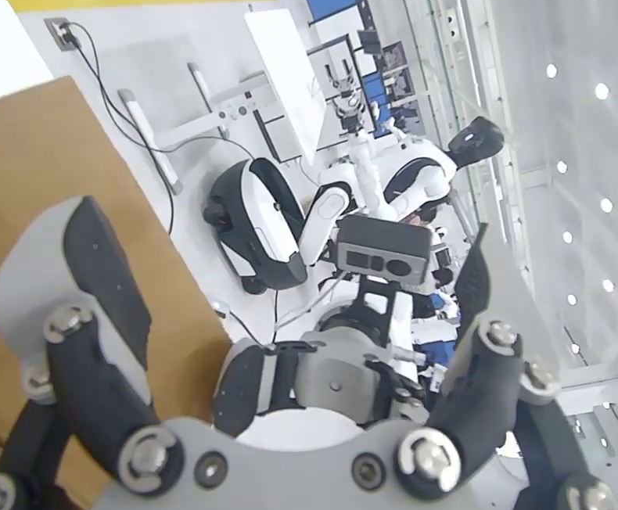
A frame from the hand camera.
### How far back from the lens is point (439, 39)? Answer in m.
6.47 m

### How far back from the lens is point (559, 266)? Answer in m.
8.16 m

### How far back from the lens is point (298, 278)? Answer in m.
1.97 m

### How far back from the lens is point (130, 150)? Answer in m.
1.45 m

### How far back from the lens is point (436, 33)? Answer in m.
6.45 m

